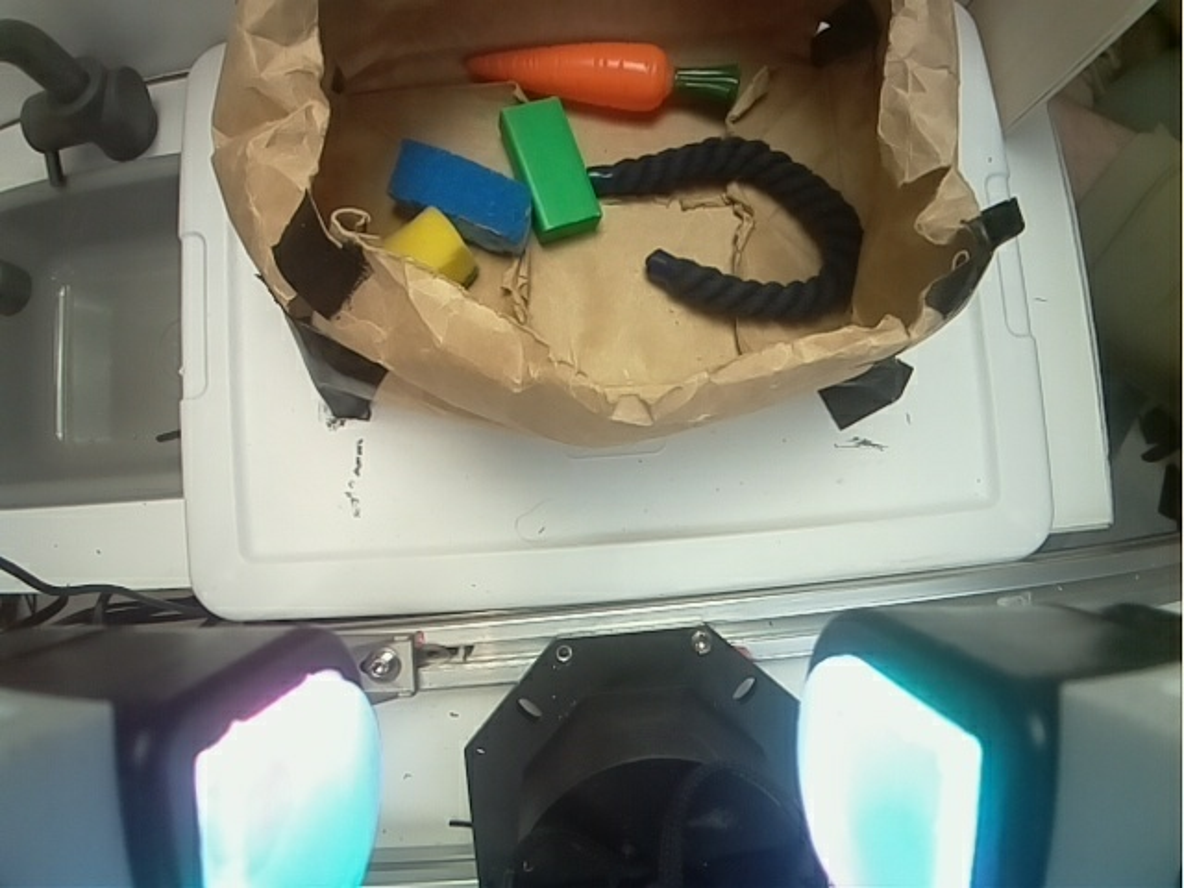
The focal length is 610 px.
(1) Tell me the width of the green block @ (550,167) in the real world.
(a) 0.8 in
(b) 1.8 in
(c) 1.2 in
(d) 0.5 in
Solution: (c)
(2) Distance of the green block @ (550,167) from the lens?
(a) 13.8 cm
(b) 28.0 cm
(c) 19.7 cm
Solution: (b)
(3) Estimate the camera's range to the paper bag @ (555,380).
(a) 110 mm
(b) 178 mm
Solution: (b)
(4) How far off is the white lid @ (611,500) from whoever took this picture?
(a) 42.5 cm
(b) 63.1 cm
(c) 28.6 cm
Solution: (c)
